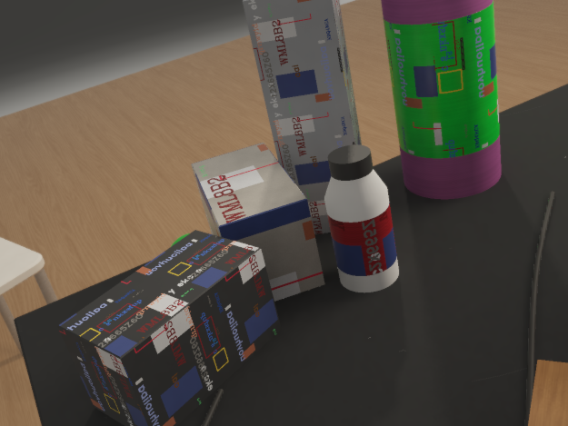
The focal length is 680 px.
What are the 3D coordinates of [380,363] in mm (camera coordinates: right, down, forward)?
(62, 96, 433)

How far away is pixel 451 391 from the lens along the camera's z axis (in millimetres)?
401

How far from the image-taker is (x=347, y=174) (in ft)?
1.523

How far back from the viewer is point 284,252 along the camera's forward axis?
0.498 meters

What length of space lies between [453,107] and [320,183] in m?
0.124

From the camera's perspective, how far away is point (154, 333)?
39.3 cm

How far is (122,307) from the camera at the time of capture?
0.421 m

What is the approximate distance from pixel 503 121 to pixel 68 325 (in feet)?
1.634

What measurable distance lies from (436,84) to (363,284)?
0.574 ft

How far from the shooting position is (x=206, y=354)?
42.9 centimetres

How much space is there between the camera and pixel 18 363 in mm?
2105

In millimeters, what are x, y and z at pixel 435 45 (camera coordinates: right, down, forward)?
(118, -130, 532)

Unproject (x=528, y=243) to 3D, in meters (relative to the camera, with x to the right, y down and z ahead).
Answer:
(0.185, 0.023, 0.515)

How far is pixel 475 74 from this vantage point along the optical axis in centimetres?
54.6

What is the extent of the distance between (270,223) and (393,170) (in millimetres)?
222

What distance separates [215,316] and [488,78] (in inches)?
11.85

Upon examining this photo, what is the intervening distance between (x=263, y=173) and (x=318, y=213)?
6.9 centimetres

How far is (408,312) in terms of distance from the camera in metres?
0.472
